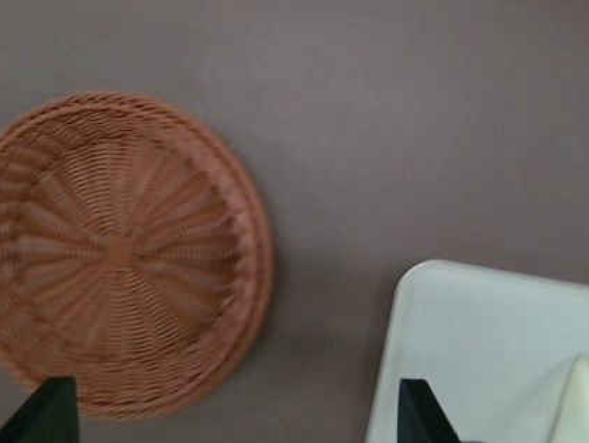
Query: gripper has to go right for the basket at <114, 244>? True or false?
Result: false
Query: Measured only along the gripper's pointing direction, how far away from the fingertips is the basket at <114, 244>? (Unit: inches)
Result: It's 14.2 inches.
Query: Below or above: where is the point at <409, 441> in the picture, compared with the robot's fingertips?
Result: In the picture, the point at <409, 441> is below the robot's fingertips.
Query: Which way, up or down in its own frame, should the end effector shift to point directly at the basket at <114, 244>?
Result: It's down in the gripper's frame.
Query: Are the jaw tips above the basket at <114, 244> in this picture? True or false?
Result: False.
